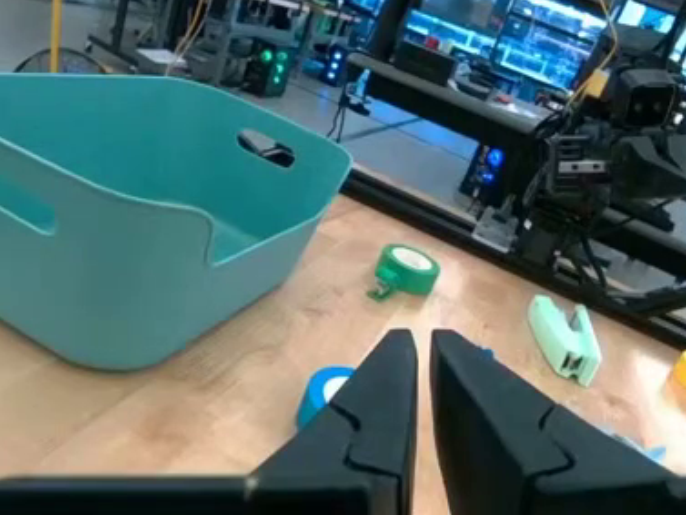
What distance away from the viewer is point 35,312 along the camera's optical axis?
33.0 centimetres

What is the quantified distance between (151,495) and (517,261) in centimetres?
74.1

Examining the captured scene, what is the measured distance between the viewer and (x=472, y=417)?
7.8cm

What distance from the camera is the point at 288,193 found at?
1.776 feet

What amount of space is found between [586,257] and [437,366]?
2.338 ft

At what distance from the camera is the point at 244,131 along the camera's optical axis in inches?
21.80

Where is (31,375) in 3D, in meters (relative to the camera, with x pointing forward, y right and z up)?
(0.313, -0.162, -0.062)

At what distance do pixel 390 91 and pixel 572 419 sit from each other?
1.194 meters

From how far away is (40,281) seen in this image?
318mm

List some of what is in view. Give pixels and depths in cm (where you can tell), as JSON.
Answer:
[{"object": "stapler", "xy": [566, 337], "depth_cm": 54.4}, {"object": "blue tape", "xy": [321, 395]}, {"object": "green tape", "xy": [412, 270], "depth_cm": 57.3}]

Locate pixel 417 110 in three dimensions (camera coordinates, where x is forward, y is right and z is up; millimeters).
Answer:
(1205, 154, 304)

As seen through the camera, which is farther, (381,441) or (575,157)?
(575,157)

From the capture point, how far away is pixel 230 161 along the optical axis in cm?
56.1

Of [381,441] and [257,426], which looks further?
[257,426]

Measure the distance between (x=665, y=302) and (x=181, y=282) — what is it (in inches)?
24.85

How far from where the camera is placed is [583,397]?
1.615 ft

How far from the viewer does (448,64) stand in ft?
3.928

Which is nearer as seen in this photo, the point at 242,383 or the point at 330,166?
the point at 242,383
